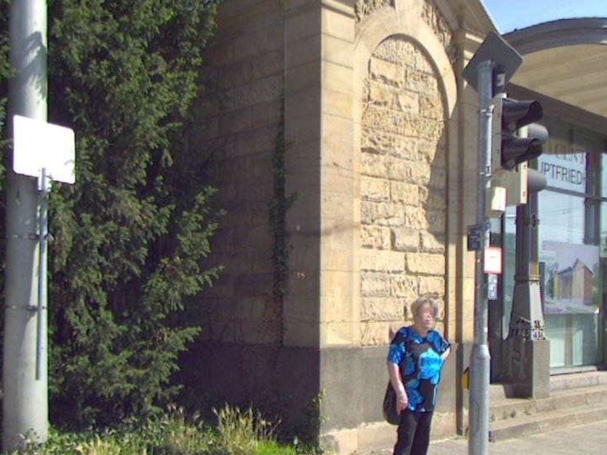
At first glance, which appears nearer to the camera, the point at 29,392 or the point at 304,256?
the point at 29,392

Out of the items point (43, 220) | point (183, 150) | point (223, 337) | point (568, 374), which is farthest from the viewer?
point (568, 374)

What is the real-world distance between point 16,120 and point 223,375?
2928 mm

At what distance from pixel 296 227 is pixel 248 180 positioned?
2.04ft

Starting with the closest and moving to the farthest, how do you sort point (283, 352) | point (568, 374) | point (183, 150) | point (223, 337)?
point (283, 352) → point (223, 337) → point (183, 150) → point (568, 374)

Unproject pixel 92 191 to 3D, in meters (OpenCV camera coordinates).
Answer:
(-1.86, -0.31, 7.21)

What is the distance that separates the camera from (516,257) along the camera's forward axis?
10.6m

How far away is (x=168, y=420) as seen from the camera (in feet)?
23.5

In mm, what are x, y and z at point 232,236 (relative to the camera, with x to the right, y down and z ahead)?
(-666, 81, 7684)

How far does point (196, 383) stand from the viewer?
8021 millimetres

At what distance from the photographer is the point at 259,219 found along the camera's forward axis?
7.49 metres

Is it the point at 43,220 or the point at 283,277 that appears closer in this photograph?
the point at 43,220

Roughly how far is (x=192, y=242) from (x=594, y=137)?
7.71 m

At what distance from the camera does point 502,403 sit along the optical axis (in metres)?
9.88

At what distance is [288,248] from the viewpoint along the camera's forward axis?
292 inches

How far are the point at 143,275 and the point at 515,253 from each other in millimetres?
6425

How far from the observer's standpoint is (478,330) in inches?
423

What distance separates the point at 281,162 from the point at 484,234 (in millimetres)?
4335

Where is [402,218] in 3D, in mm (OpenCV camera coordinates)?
(1007, -77, 8813)

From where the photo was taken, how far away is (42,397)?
22.6ft

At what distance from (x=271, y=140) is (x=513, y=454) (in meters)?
3.78

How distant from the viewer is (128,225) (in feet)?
23.5

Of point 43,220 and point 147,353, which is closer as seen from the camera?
point 43,220
